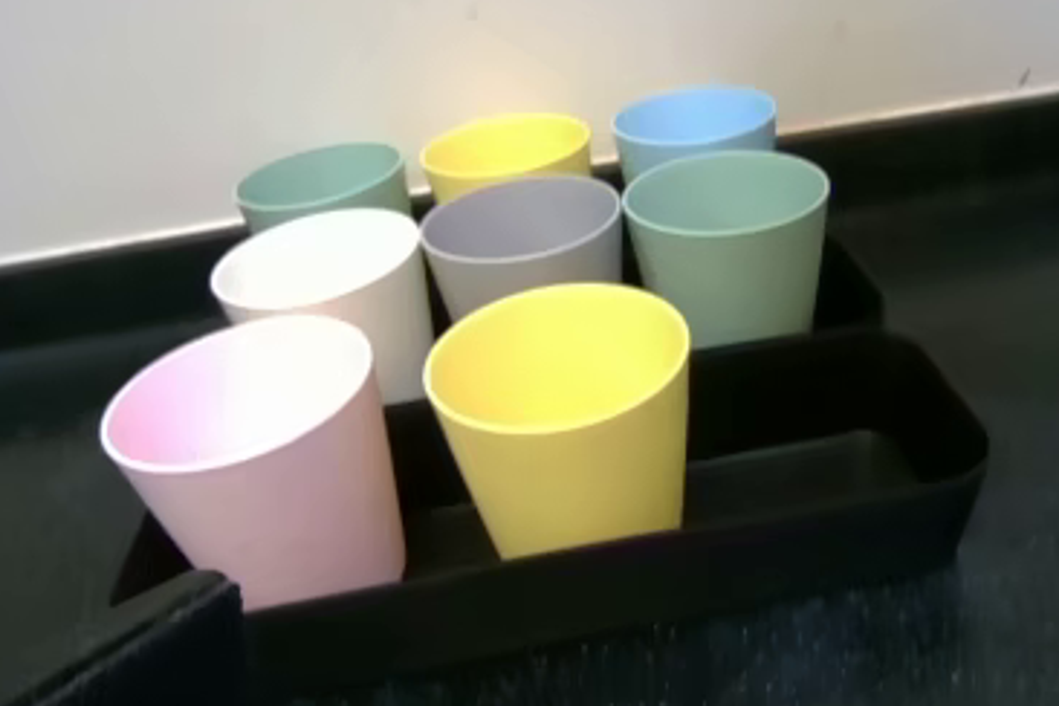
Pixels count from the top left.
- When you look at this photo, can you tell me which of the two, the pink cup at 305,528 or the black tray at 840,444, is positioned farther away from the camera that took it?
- Of the two, the pink cup at 305,528 and the black tray at 840,444, the farther is the black tray.
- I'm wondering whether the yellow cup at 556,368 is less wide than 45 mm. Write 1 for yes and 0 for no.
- 0
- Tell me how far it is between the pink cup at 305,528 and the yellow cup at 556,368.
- Measured in 3D, the distance from the pink cup at 305,528 to the yellow cup at 556,368 is 97 mm.
